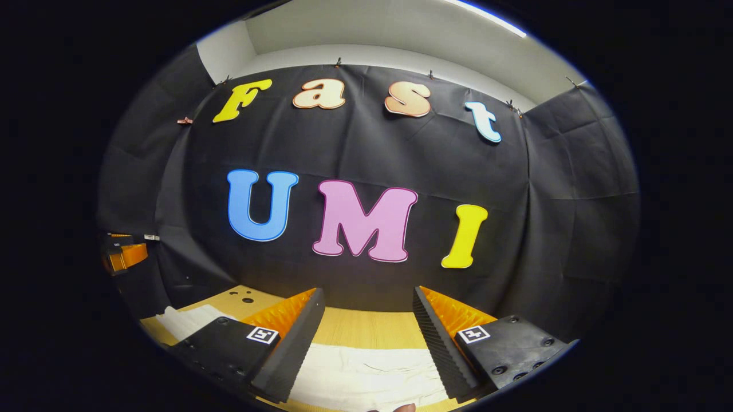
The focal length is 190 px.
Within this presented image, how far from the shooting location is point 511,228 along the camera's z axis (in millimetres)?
670

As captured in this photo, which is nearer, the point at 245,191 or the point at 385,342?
the point at 385,342

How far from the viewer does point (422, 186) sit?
0.641 m

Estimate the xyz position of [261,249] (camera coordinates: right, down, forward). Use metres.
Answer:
(-0.452, 0.187, 0.671)

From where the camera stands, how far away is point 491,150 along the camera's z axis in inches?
25.53

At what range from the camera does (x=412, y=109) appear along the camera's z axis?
640 mm

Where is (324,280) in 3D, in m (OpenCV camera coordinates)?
(-0.171, 0.318, 0.676)

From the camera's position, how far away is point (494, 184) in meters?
0.653

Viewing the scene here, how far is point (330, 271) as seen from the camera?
672mm

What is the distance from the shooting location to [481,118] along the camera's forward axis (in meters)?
0.644

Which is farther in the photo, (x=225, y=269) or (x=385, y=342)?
(x=225, y=269)

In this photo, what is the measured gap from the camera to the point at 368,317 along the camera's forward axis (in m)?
0.640

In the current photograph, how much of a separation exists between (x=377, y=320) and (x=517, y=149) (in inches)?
44.71

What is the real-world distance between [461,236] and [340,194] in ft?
1.643

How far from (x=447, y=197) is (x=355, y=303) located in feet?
2.021

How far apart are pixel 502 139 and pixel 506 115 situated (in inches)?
8.59

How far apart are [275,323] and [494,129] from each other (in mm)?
1022

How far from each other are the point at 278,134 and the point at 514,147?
112.5 cm

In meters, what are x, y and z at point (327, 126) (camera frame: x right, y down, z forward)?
(-0.161, -0.383, 0.651)

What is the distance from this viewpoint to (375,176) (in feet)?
2.104
